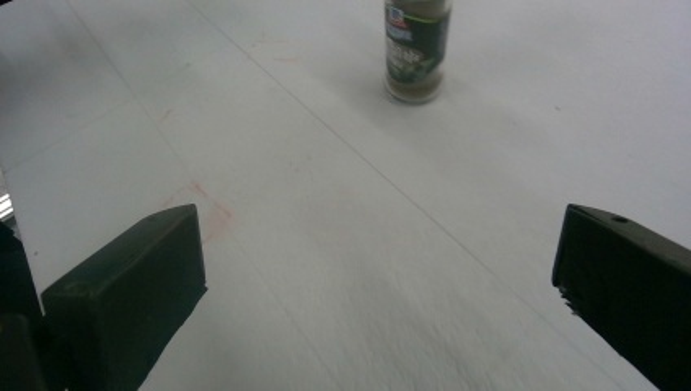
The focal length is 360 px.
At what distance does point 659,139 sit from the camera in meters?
0.207

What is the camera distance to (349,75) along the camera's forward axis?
0.266 meters

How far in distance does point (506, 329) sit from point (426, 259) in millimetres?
49

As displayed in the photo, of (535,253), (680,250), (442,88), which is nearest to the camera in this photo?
(680,250)

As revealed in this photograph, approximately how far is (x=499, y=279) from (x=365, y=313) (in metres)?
0.069

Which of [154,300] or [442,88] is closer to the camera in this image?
[154,300]

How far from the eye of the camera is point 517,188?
0.202 meters

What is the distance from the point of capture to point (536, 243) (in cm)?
18.5

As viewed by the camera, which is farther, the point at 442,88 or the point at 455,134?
the point at 442,88

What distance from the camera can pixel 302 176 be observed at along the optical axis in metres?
0.224

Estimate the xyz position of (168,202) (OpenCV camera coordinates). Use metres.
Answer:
(-0.113, 0.005, 0.226)

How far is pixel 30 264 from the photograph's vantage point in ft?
0.704

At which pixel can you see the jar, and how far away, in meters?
(418, 49), 0.202 meters

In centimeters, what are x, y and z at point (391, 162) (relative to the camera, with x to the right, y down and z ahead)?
(2.9, -2.1, 22.2)

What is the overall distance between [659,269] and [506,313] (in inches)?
4.54

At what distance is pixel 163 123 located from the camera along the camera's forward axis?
0.263m

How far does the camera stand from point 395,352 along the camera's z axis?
0.546ft

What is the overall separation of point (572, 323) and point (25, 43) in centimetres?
49.2
